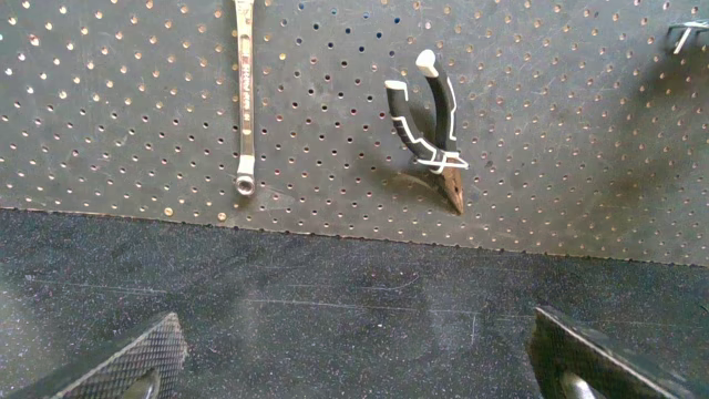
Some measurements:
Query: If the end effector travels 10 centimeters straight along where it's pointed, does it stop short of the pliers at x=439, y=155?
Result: Yes
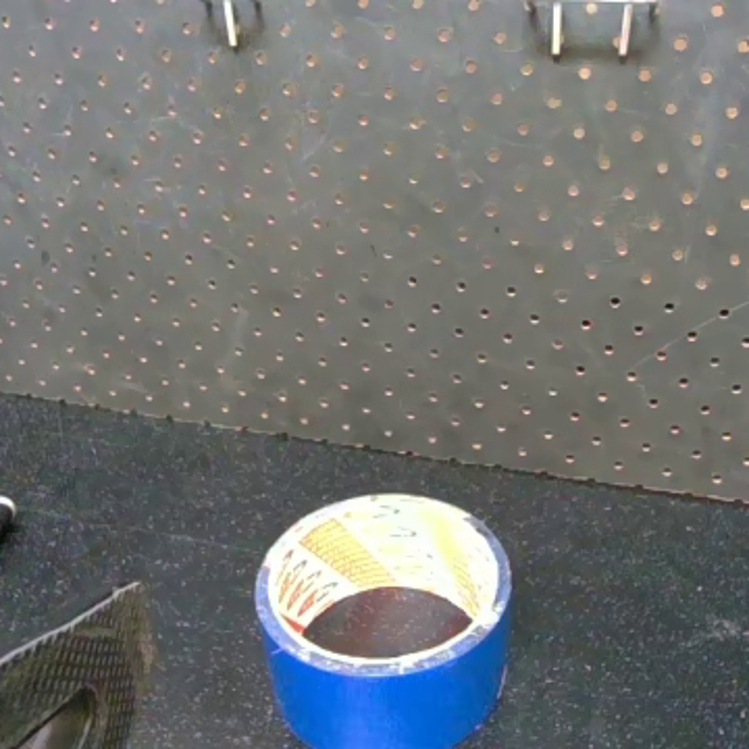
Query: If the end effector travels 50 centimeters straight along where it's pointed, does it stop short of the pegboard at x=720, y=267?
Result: No
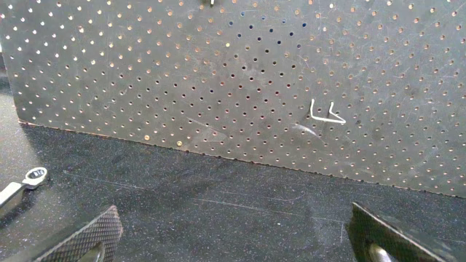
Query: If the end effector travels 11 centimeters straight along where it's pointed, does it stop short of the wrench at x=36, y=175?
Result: Yes
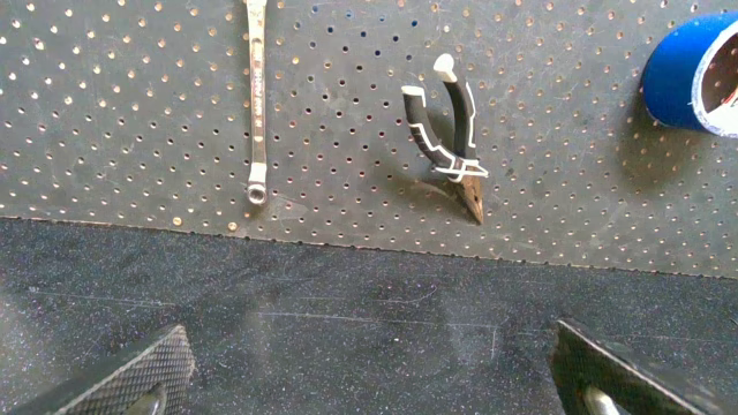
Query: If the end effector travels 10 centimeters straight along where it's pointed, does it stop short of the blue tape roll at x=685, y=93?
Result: Yes
